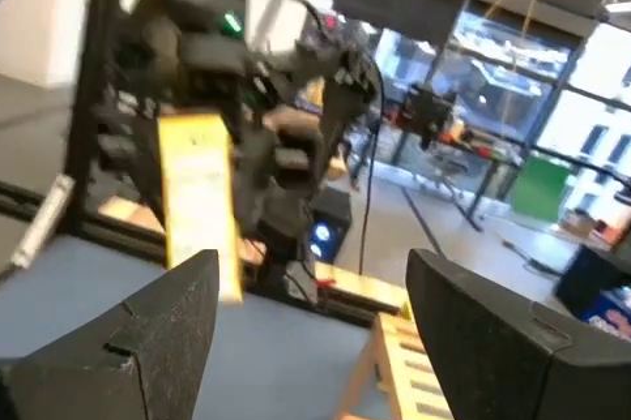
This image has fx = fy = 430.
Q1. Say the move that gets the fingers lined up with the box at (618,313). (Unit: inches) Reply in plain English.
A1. 12 inches to the right and 7 inches down, roughly.

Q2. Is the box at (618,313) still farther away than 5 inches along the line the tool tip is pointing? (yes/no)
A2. Yes.

